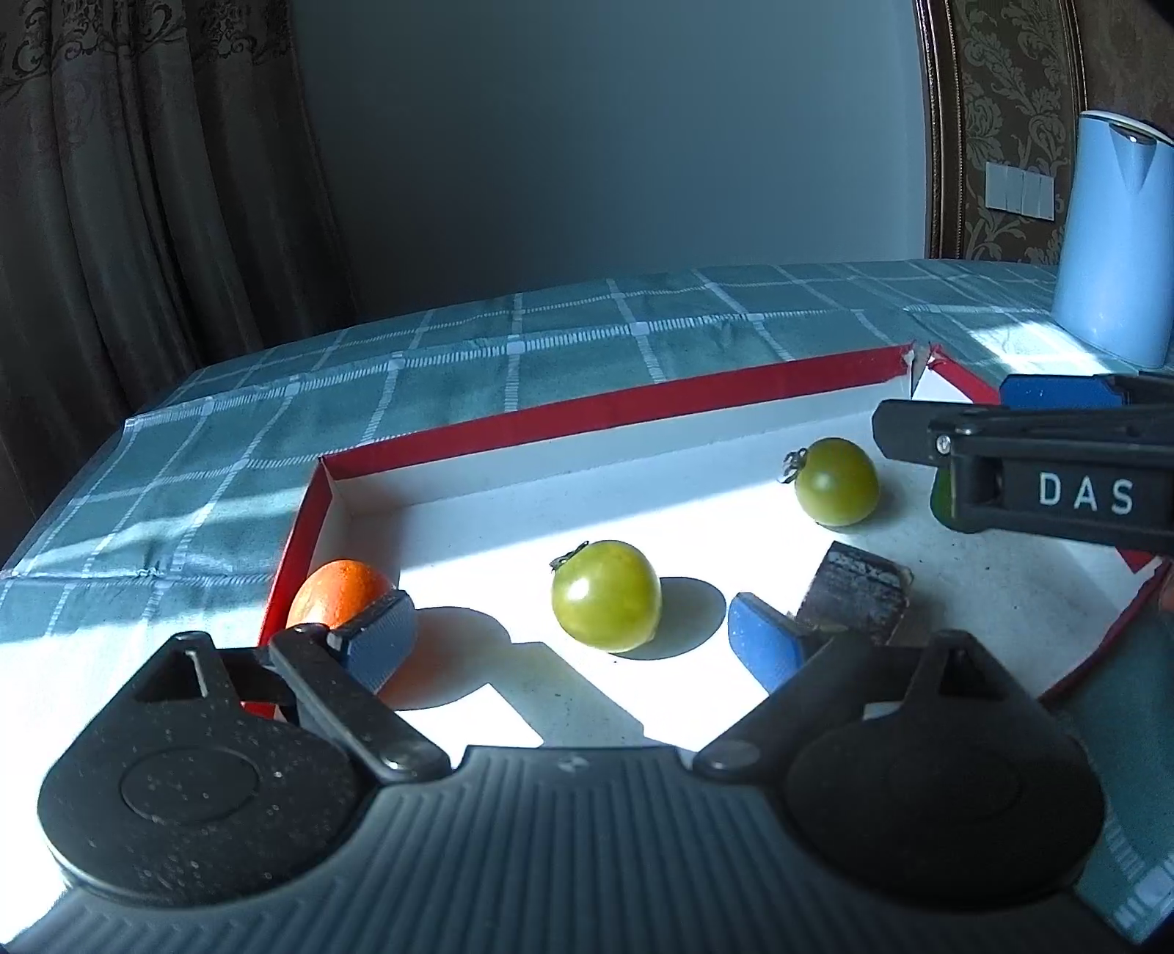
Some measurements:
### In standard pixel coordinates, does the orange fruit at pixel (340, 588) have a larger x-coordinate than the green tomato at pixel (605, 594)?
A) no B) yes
A

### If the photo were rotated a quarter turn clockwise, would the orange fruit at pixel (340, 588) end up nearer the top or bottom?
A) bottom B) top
B

